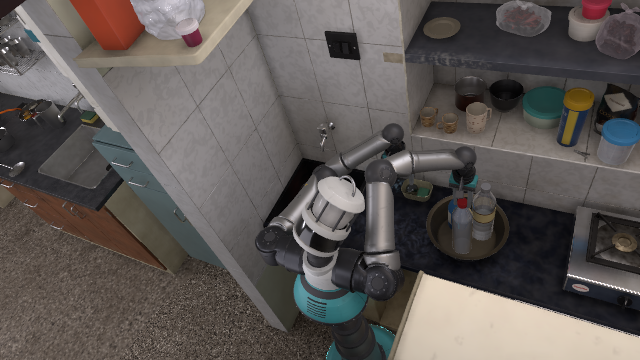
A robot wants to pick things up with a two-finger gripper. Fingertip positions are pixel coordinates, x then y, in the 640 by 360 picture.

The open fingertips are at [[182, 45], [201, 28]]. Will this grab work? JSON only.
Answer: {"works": true}

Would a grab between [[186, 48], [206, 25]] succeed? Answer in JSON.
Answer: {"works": true}

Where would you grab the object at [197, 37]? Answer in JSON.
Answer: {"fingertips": [[176, 42], [206, 30]]}

